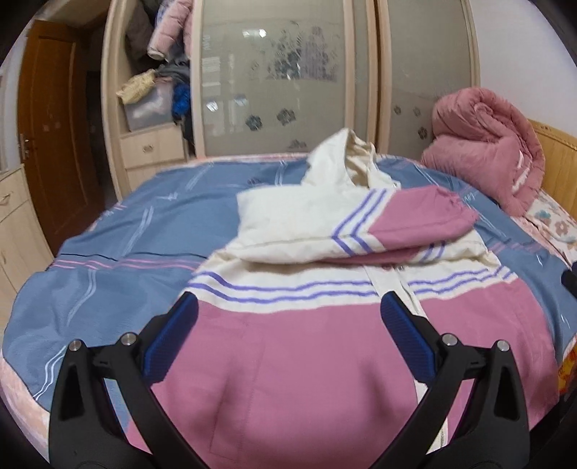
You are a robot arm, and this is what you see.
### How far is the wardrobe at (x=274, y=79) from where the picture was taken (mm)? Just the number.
905

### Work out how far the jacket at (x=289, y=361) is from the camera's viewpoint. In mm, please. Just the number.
171

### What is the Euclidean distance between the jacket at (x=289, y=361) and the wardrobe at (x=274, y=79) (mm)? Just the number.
1124

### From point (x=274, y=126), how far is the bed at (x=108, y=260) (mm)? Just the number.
963

